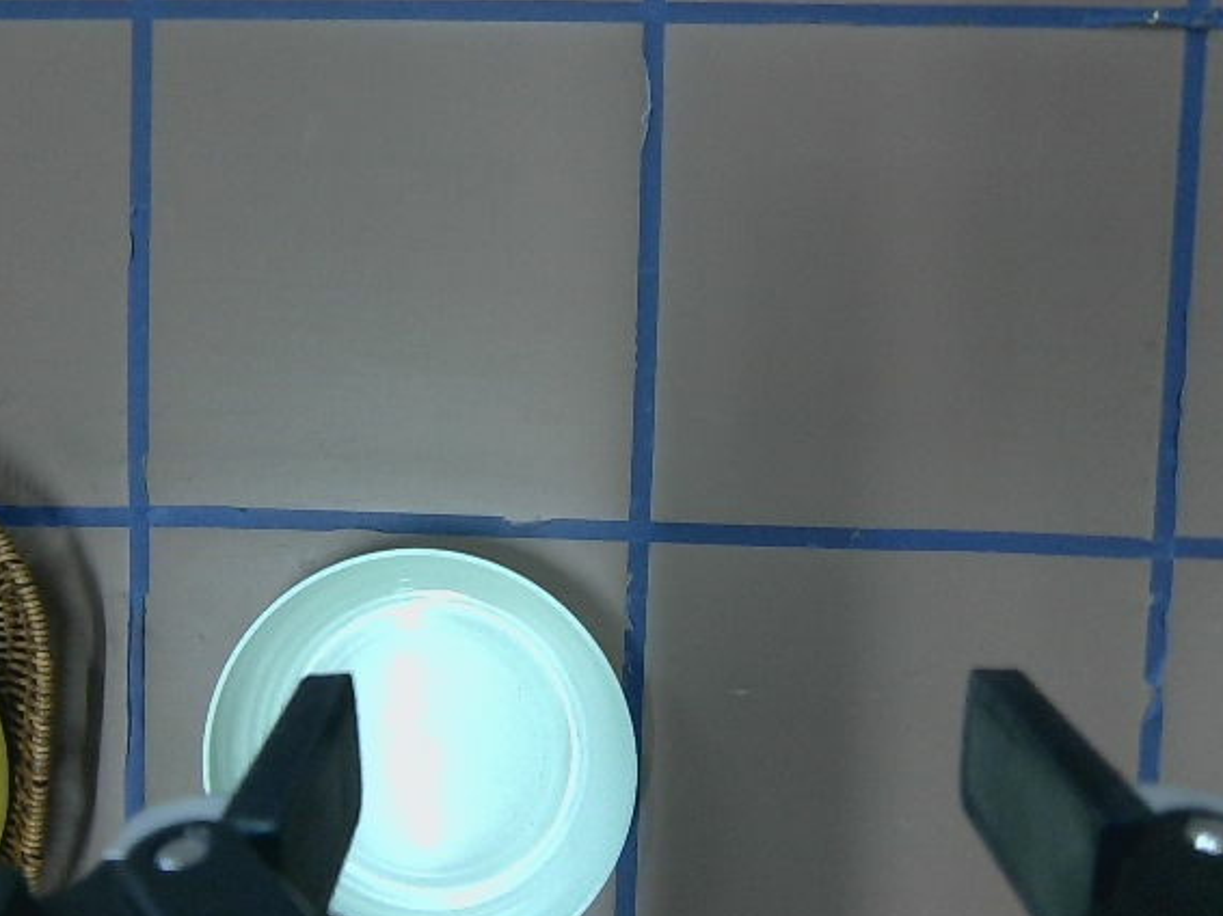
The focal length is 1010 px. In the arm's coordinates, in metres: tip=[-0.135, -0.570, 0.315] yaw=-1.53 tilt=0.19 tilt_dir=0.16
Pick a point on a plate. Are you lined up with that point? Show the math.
Plate: pixel (493, 720)
Spot straight below the gripper: (641, 525)
Error right in the image ≈ -0.070 m
Error up in the image ≈ -0.090 m
Image right, in the arm's axes = (cos(yaw), sin(yaw)) = (cos(-1.53), sin(-1.53)) = (0.041, -0.999)
Image up, in the arm's axes = (-sin(yaw), cos(yaw)) = (0.999, 0.041)
Move = error right × image right + error up × image up = -0.070 × (0.041, -0.999) + (-0.090) × (0.999, 0.041) = (-0.093, 0.066) m
Target = tip + move = (-0.135, -0.570) + (-0.093, 0.066) = (-0.228, -0.504) m
Length of the move = √((-0.093)² + 0.066²) = 0.114 m
Lined up (within 0.02 m)? 0.114 ≥ 0.02, so no
